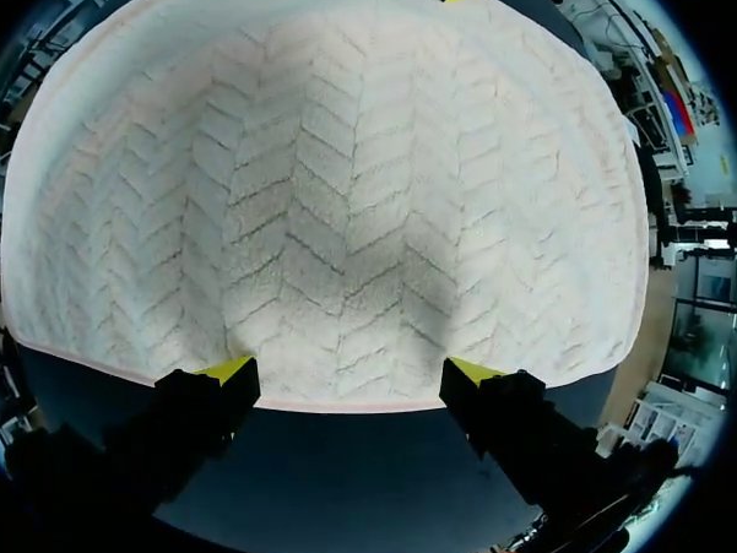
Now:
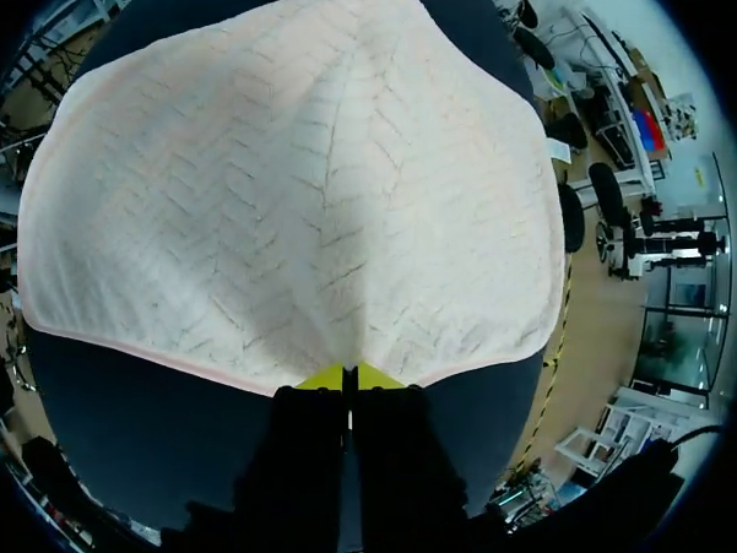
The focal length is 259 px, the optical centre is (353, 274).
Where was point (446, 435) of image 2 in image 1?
hidden
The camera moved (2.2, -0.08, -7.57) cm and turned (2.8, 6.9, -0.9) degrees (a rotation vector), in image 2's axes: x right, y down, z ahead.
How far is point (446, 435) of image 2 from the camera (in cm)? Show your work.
Match in image 1: hidden, so can't triangulate
Depth by eye ≈ 22.1 cm
